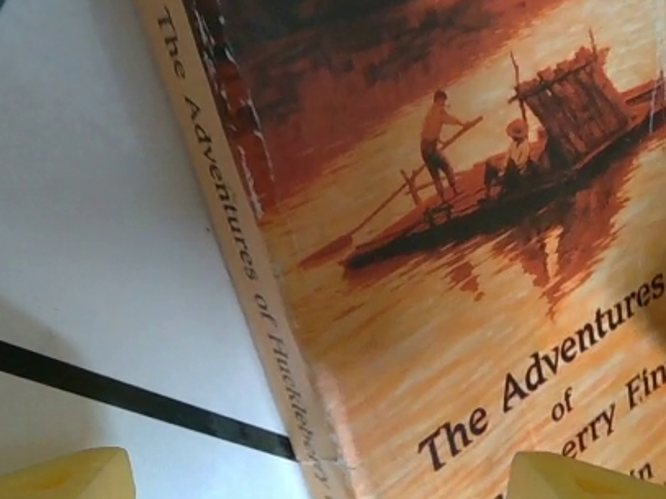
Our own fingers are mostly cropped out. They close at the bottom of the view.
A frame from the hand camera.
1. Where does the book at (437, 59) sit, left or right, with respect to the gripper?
Right for the book at (437, 59).
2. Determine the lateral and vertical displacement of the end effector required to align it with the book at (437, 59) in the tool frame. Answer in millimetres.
The gripper should go 18 millimetres right and 53 millimetres up.
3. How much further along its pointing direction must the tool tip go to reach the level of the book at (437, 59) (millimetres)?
34 millimetres.
